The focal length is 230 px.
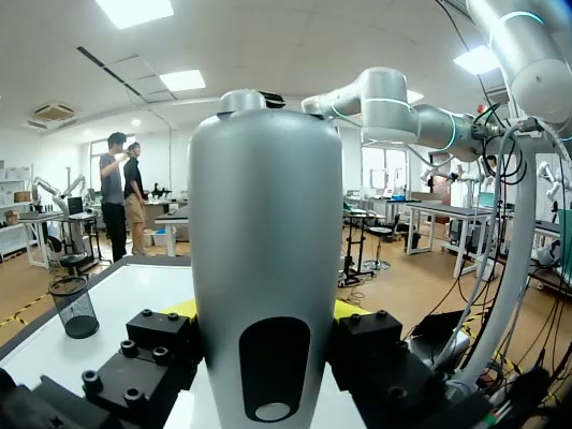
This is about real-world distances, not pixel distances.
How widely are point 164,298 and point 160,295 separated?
0.021 metres

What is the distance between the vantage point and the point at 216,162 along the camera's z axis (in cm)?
6.7

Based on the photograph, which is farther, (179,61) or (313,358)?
(179,61)

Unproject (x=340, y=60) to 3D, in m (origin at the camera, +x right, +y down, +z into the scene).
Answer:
(0.748, -1.979, 2.382)

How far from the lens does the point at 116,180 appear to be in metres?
1.930

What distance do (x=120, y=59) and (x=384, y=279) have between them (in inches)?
156.78

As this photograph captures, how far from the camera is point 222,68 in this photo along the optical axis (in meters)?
2.516

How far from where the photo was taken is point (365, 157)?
5.090m

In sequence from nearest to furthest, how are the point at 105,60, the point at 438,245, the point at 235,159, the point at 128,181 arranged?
the point at 235,159, the point at 105,60, the point at 128,181, the point at 438,245

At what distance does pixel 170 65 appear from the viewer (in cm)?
217.1

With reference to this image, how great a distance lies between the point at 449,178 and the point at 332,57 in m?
2.233

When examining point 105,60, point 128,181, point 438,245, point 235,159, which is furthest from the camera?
point 438,245

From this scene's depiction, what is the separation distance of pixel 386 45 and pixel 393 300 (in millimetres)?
2693

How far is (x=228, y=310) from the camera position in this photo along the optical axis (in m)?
0.069

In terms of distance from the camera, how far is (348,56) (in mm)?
2250

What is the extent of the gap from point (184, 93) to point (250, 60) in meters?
1.490

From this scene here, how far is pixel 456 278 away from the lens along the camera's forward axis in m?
2.024

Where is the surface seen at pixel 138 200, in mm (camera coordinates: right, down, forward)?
(-1909, -197, 2514)

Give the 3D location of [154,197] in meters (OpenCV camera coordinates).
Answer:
(-2.644, -0.346, 4.015)

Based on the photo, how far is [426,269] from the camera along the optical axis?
241.4 cm

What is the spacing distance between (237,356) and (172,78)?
138.98 inches

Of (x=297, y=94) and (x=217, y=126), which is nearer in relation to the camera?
(x=217, y=126)

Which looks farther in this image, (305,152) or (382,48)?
(382,48)
